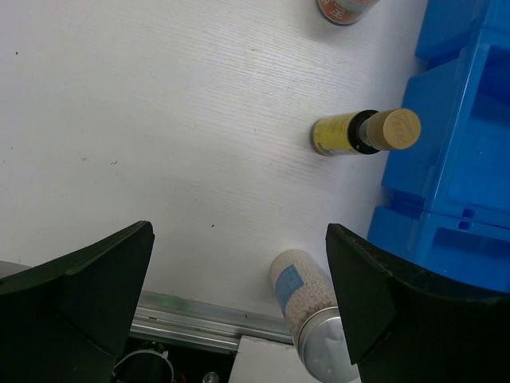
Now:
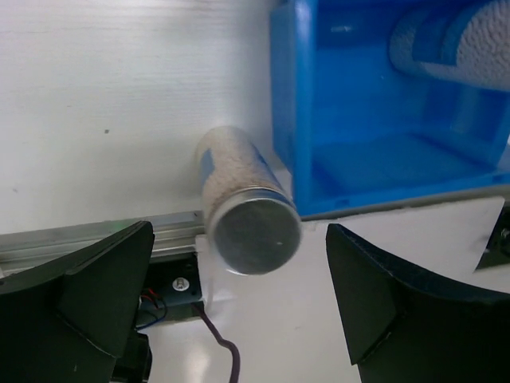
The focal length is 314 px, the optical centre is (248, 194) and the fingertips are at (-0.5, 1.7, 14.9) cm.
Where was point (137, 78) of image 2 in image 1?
[251, 196]
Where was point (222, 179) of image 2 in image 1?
[315, 294]
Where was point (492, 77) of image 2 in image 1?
out of view
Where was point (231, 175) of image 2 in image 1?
[323, 293]
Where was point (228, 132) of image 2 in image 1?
[306, 256]
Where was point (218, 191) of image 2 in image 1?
[312, 303]
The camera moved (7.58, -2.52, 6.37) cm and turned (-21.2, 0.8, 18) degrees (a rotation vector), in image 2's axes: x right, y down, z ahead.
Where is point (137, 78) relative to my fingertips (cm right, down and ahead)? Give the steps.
Match in image 1: (251, 196)
Lens distortion: small
Corrected for the turn = (251, 196) rotated by (21.2, -0.8, -18) degrees = (228, 76)
Disparity in x = 228 - 137 = 91 px
Pixels from centre = 228 - 248 = -20 px
Depth = (focal length * move right - pixels from centre * move ahead) / disparity = (314 * 7.58 - (-20) * 6.37) / 91 = (2380.12 - (-127.4)) / 91 = 2507.52 / 91 = 27.6 cm
Right of the camera ~ -9.9 cm
Down from the camera ~ -10.3 cm
Offset = (right, down, depth) - fingertips = (-9.9, -10.3, 27.6) - (-0.5, 1.7, 14.9) = (-9.4, -12.0, 12.7) cm
Between the fingers? no
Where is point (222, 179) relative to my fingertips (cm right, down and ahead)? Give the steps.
Match in image 1: (315, 294)
Lens distortion: small
Corrected for the turn = (315, 294) rotated by (21.2, -0.8, -18) degrees = (317, 153)
Disparity in x = 317 - 222 = 95 px
Pixels from centre = 317 - 248 = 69 px
Depth = (focal length * move right - pixels from centre * move ahead) / disparity = (314 * 7.58 - 69 * 6.37) / 95 = (2380.12 - 439.53) / 95 = 1940.59 / 95 = 20.4 cm
Right of the camera = (x - centre x) * depth / focal length = (222 - 248) * 20.4 / 314 = -1.7 cm
Down from the camera = (y - centre y) * depth / focal length = (179 - 194) * 20.4 / 314 = -1.0 cm
Offset = (right, down, depth) - fingertips = (-1.7, -1.0, 20.4) - (-0.5, 1.7, 14.9) = (-1.2, -2.7, 5.5) cm
Between the fingers? no
